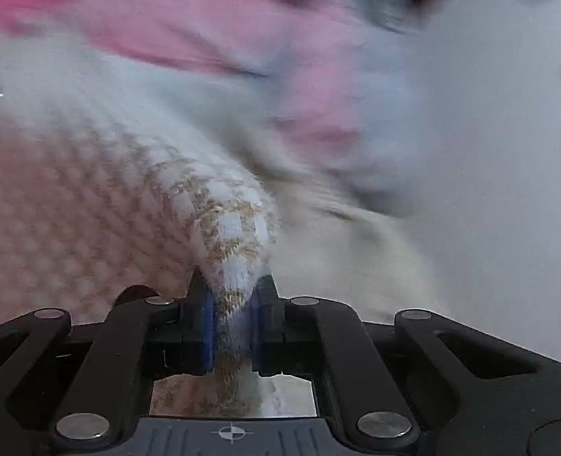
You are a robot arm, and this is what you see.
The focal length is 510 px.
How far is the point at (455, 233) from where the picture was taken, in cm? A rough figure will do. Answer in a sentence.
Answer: The distance from the camera to the point at (455, 233) is 178 cm.
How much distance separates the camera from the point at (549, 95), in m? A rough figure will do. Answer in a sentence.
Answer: The distance between the lens and the point at (549, 95) is 1.69 m.
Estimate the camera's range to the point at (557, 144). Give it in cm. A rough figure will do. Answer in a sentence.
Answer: In this image, the depth of the point at (557, 144) is roughly 162 cm.
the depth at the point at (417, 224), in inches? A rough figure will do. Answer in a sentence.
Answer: The z-distance from the camera to the point at (417, 224) is 74 in.
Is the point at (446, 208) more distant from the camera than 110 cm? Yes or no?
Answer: Yes.
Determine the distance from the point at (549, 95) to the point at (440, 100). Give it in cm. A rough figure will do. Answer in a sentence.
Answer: The 3D distance between the point at (549, 95) and the point at (440, 100) comes to 47 cm.
